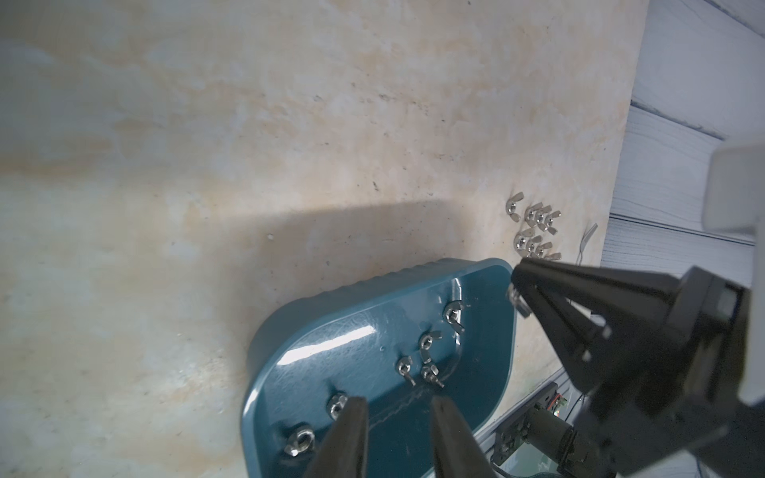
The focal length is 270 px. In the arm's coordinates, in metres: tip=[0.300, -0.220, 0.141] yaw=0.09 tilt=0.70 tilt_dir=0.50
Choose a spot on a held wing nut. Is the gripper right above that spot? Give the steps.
Held wing nut: at (520, 304)
Spot straight below the gripper: (317, 330)
Error right in the image ≈ 0.124 m
Error up in the image ≈ -0.003 m
Image right, in the arm's axes = (cos(yaw), sin(yaw)) = (cos(0.09), sin(0.09)) = (0.996, 0.090)
Image up, in the arm's axes = (-sin(yaw), cos(yaw)) = (-0.090, 0.996)
Move = error right × image right + error up × image up = 0.124 × (0.996, 0.090) + (-0.003) × (-0.090, 0.996) = (0.124, 0.008) m
Target = tip + move = (0.300, -0.220) + (0.124, 0.008) = (0.424, -0.212) m
Distance to move = √(0.124² + 0.008²) = 0.124 m
Lined up (within 0.02 m)? 0.124 ≥ 0.02, so no
